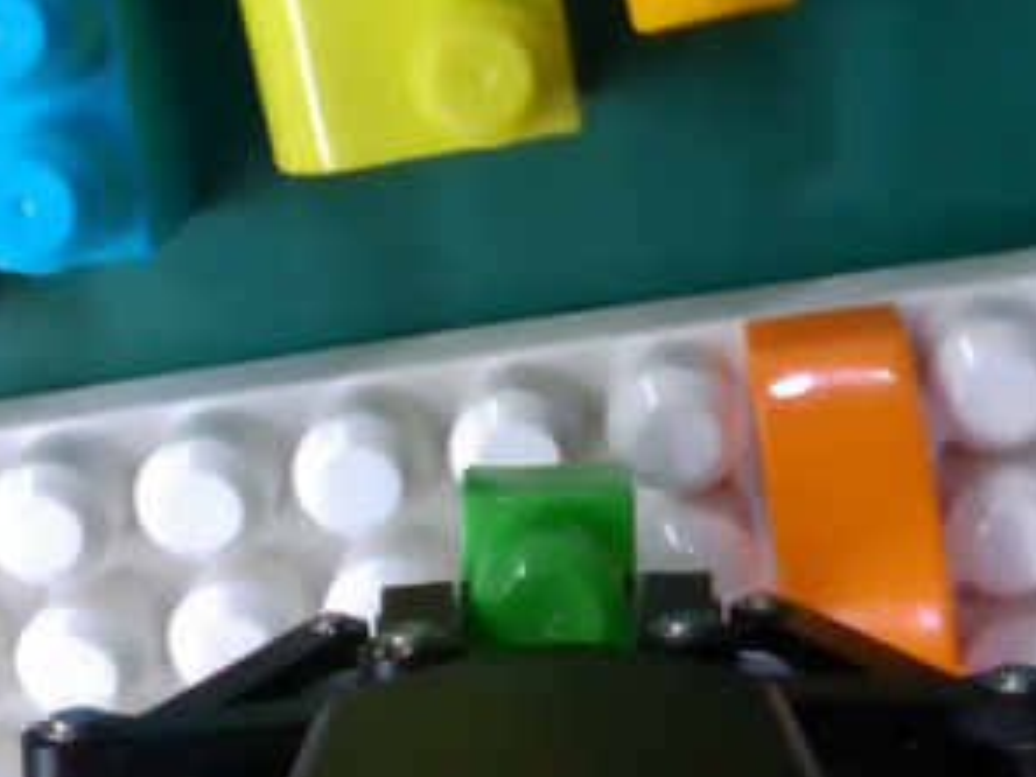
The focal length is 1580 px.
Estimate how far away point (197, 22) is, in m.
0.337
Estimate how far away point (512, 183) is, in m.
0.345
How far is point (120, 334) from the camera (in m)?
0.353
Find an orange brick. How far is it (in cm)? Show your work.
Pixel: (838, 390)
Edge pixels: (767, 508), (933, 484)
Apparent size = √((933 − 767)² + (508 − 484)²) = 168 px
True size ≈ 3.2 cm
Distance from the camera = focal length × true size ÷ apparent size = 1580 × 3.2 ÷ 168 = 30.1 cm
